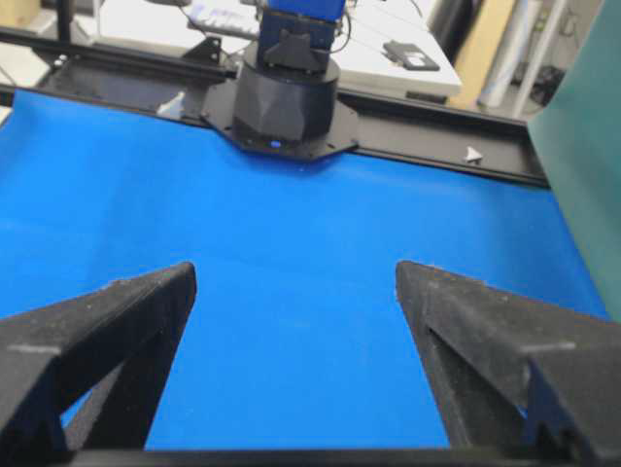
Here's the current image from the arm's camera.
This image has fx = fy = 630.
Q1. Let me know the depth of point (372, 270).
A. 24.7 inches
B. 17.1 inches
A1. A

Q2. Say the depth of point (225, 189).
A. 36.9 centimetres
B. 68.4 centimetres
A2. B

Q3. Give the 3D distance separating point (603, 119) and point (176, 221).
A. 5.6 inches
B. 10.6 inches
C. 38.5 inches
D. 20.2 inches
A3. D

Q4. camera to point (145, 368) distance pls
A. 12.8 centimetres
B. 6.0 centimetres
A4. A

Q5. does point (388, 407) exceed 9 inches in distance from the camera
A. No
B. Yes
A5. B

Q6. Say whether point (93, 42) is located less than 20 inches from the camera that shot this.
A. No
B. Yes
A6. A

